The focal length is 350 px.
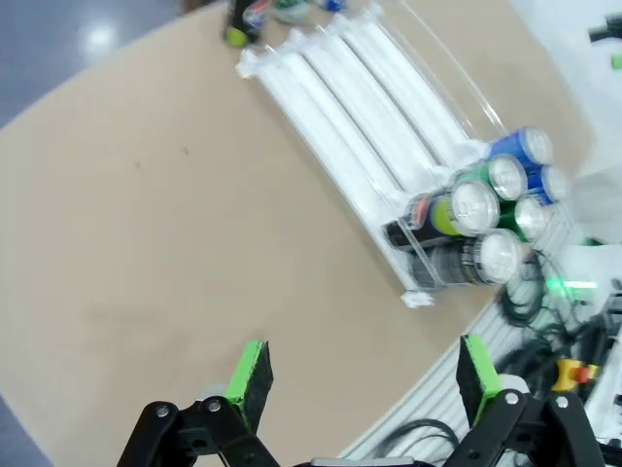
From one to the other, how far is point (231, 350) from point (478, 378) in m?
0.310

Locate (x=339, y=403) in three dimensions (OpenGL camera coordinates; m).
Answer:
(0.036, -0.201, -0.390)

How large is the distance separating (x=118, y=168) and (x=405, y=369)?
42.7 centimetres

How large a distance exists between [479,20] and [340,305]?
24.74 inches

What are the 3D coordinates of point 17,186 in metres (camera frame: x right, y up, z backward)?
(-0.351, 0.059, -0.316)

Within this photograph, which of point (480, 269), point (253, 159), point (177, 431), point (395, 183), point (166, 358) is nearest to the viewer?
point (177, 431)

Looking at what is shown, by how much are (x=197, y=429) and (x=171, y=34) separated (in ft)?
1.549

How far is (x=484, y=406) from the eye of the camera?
9.3 cm

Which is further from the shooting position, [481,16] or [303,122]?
[481,16]

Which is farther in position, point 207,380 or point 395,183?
point 395,183

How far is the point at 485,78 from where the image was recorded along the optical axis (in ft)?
1.764

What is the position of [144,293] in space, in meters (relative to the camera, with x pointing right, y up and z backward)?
(-0.177, -0.062, -0.347)

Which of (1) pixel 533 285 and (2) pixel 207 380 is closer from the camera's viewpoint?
(2) pixel 207 380

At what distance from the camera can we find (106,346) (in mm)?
326

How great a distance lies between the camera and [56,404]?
0.967 ft

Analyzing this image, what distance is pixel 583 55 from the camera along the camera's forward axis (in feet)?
3.655

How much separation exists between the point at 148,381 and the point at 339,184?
1.044ft

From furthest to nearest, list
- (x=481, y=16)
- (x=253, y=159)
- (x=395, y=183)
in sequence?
(x=481, y=16) → (x=395, y=183) → (x=253, y=159)

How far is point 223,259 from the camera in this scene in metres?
0.377

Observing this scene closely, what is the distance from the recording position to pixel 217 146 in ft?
1.285

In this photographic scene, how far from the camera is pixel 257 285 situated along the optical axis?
1.257ft

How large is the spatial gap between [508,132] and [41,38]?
1.927m

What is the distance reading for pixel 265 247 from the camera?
391 mm
